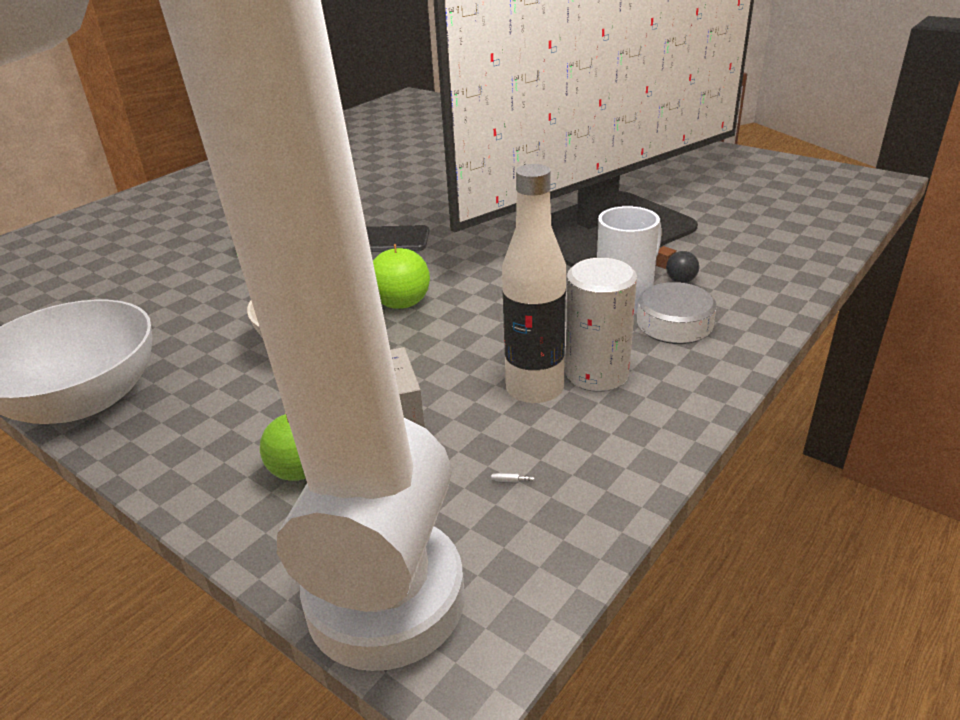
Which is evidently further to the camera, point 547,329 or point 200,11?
point 547,329

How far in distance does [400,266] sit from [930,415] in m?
1.391

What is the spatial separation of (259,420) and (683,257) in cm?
52.9

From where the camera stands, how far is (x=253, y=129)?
33.9 centimetres

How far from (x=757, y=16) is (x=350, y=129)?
3.158m

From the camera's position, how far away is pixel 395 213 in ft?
3.838

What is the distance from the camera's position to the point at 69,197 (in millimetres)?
2912

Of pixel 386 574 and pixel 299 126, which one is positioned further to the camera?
pixel 386 574

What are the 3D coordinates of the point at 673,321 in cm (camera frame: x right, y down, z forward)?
(20.8, -4.1, 82.0)

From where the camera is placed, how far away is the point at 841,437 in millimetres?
1901

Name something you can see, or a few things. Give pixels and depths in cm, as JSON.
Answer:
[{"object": "ball", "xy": [682, 267], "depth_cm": 92.4}, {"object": "bowl", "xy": [70, 359], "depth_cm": 84.5}]

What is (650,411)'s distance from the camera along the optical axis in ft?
2.445

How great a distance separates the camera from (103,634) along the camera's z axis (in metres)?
1.639

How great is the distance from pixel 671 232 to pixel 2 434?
2074 mm

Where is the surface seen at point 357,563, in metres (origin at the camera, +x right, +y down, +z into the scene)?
(-0.076, 0.126, 0.473)

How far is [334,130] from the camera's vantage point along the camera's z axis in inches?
14.24

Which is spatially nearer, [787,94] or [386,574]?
[386,574]

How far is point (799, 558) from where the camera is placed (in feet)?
5.642
